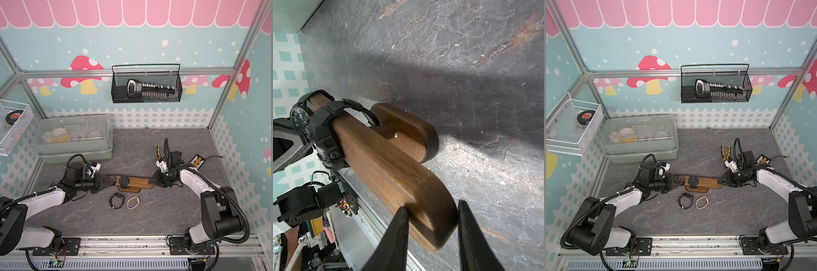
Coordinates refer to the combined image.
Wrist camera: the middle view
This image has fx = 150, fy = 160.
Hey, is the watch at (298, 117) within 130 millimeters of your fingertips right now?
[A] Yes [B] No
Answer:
[B]
